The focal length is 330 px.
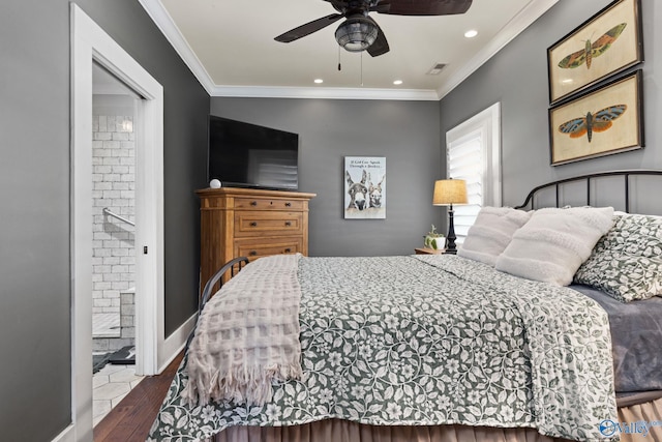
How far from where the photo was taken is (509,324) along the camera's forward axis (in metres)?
1.27

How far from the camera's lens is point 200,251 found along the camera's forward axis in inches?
147

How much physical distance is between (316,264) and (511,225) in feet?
4.38

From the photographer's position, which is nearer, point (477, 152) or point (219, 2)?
point (219, 2)

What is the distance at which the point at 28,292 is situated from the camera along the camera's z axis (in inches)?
54.6

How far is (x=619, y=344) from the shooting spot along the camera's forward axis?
131 cm

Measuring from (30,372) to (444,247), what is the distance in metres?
3.46

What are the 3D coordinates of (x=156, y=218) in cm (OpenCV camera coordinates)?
(-137, -2, 262)

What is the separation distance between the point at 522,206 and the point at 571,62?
3.49 ft

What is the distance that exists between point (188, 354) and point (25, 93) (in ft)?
4.16

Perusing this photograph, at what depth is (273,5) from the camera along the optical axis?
256cm

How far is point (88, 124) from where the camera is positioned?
1.76 m

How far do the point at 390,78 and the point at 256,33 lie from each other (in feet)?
5.54

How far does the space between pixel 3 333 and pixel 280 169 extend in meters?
2.98

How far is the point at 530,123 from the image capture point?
8.88 feet

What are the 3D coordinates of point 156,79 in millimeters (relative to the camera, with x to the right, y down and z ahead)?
(-1387, -1128, 2652)

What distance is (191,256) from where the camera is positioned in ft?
11.5

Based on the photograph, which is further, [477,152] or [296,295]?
[477,152]

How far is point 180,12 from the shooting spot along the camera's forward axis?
2.64m

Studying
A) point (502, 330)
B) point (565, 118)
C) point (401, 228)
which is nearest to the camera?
point (502, 330)

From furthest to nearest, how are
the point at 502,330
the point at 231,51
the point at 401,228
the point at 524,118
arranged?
the point at 401,228
the point at 231,51
the point at 524,118
the point at 502,330

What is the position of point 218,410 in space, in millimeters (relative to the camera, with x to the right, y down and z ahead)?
(-386, 651, 1146)

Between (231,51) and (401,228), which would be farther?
(401,228)
